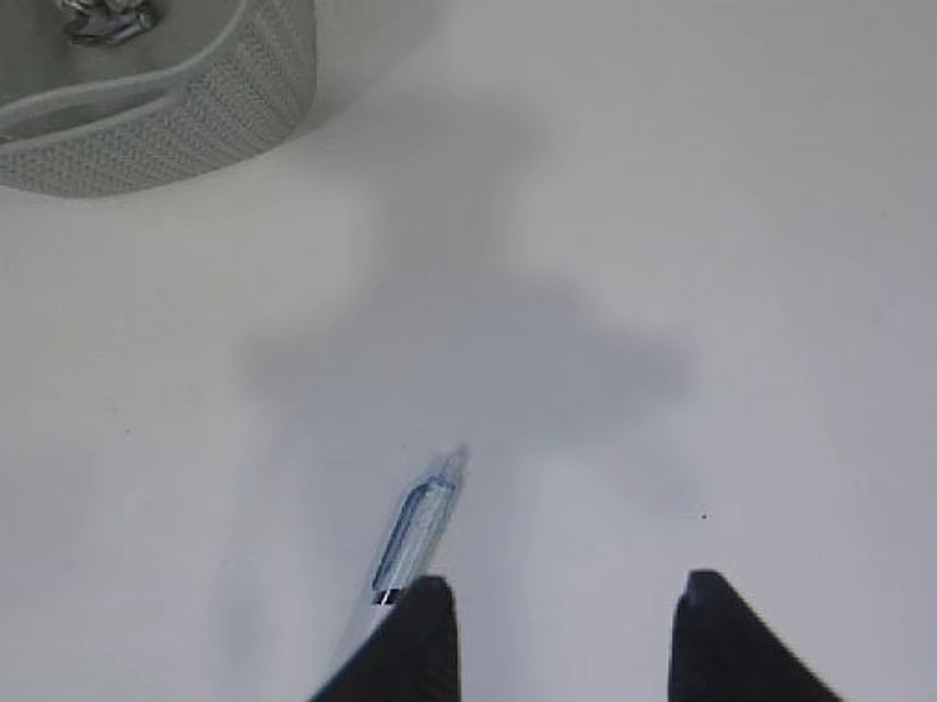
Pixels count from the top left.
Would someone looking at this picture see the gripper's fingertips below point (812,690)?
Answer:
No
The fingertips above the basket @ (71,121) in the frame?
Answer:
No
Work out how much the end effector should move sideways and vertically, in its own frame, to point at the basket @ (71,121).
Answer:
15.8 cm to the left, 3.5 cm up
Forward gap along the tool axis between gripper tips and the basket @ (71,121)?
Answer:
About 22.2 cm
